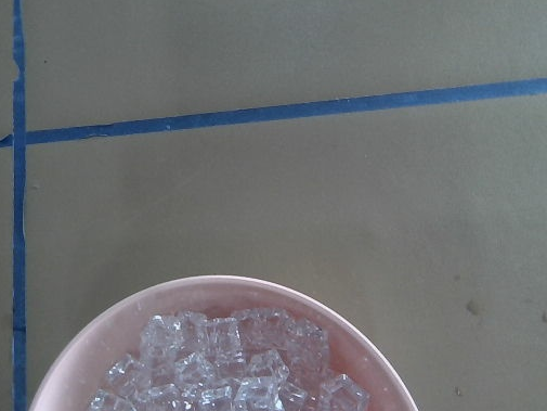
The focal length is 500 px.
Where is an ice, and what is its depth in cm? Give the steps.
Location: (258, 403)
Edges: (235, 406), (282, 406)
Apparent span = 282 - 235 = 47 px
True span: about 2.6 cm
Depth = focal length * true span / apparent span = 500 * 2.6 / 47 = 27.7 cm
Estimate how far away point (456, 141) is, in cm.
33.8
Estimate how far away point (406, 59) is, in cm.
34.9
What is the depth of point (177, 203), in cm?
35.7
